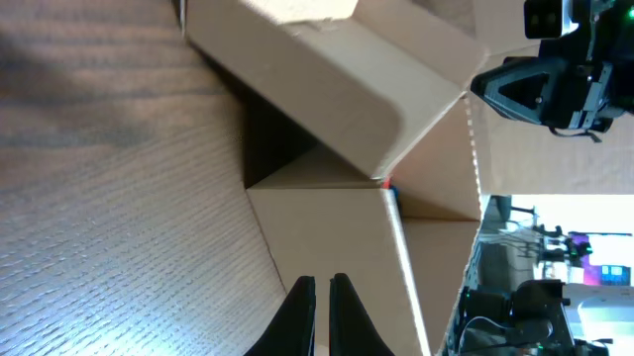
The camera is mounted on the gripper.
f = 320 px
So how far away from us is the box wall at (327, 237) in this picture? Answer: 189mm
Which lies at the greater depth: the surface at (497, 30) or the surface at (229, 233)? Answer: The surface at (497, 30)
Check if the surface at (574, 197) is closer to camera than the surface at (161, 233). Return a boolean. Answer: False
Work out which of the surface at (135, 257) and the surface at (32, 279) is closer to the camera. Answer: The surface at (32, 279)
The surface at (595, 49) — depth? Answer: 303mm
